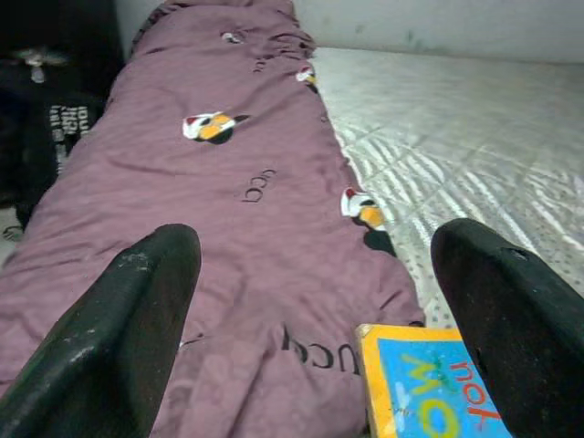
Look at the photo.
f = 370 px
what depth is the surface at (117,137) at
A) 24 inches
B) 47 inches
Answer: A) 24 inches
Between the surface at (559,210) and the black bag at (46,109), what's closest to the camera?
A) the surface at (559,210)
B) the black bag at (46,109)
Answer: A) the surface at (559,210)
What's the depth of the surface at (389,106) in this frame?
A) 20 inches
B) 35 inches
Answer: B) 35 inches
